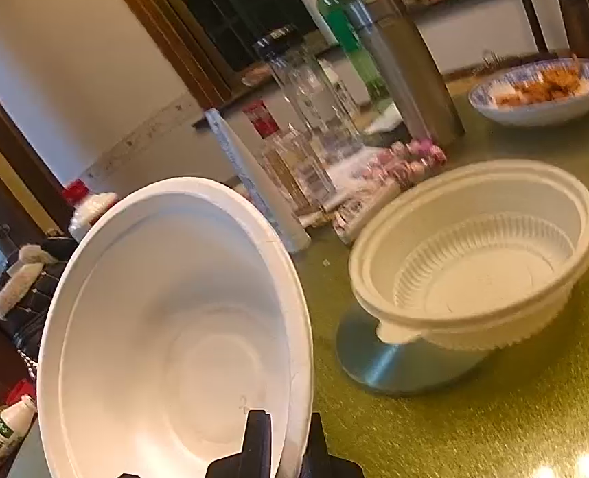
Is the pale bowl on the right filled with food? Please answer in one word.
No
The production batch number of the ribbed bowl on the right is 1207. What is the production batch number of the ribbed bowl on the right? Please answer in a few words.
Batch number 1207
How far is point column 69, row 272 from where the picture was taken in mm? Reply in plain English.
The distance from the camera to point column 69, row 272 is 181 millimeters.
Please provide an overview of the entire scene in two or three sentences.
The photo shows a tilted view of a shiny, greenish speckled tabletop, with a white bowl close to the camera by the dark gripper tips and a pale ribbed bowl resting over a round, bluish-grey disc. Bottles, a metallic cylindrical container and a patterned dish of orange-brown food stand farther back. A pale wall and dark brown framing are visible in the background.
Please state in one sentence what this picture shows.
The picture shows two pale bowls at a cluttered, greenish speckled table, with bottles and a dish of food behind them.
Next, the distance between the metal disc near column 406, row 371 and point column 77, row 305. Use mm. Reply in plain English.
The estimated distance from point column 77, row 305 to the metal disc near column 406, row 371 is 180 millimeters.
